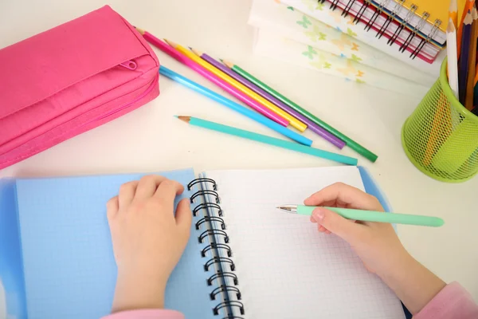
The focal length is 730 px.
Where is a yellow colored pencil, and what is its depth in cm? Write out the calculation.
Location: (239, 85)
Endpoints: (164, 39), (306, 128)
Size in the image = sqrt((306 - 164)^2 + (128 - 39)^2) = 168 px
Actual size ≈ 15.8 cm
Depth = focal length * actual size / size in the image = 730 * 15.8 / 168 = 68.7 cm
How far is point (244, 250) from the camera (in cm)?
60.3
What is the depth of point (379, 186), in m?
0.677
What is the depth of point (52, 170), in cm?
62.6
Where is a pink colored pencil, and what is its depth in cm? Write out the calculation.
Location: (213, 77)
Endpoints: (136, 28), (286, 125)
Size in the image = sqrt((286 - 136)^2 + (125 - 28)^2) = 179 px
Actual size ≈ 16.8 cm
Depth = focal length * actual size / size in the image = 730 * 16.8 / 179 = 68.5 cm
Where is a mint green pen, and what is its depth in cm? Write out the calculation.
Location: (368, 216)
Endpoints: (279, 206), (443, 222)
Size in the image = sqrt((443 - 279)^2 + (222 - 206)^2) = 165 px
Actual size ≈ 13.1 cm
Depth = focal length * actual size / size in the image = 730 * 13.1 / 165 = 58.0 cm
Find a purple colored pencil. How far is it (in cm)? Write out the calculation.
Location: (274, 101)
Endpoints: (191, 49), (342, 146)
Size in the image = sqrt((342 - 191)^2 + (146 - 49)^2) = 179 px
Actual size ≈ 16.9 cm
Depth = focal length * actual size / size in the image = 730 * 16.9 / 179 = 68.9 cm
